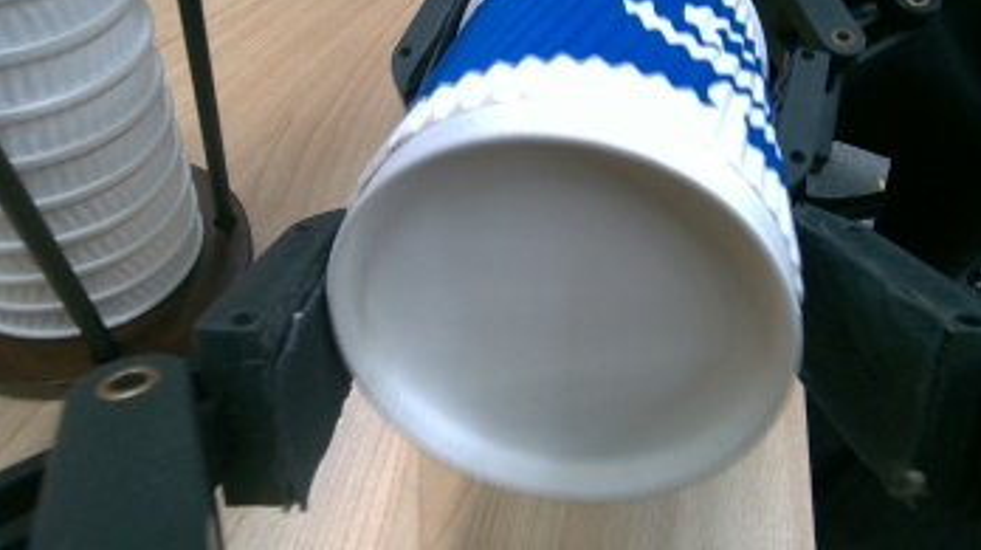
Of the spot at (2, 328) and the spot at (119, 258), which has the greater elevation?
The spot at (119, 258)
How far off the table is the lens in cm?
20.5cm
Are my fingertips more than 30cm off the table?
No
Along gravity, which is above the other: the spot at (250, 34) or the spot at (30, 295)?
The spot at (30, 295)
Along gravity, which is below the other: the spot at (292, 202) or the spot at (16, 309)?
The spot at (292, 202)
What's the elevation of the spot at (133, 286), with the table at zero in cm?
2.9cm
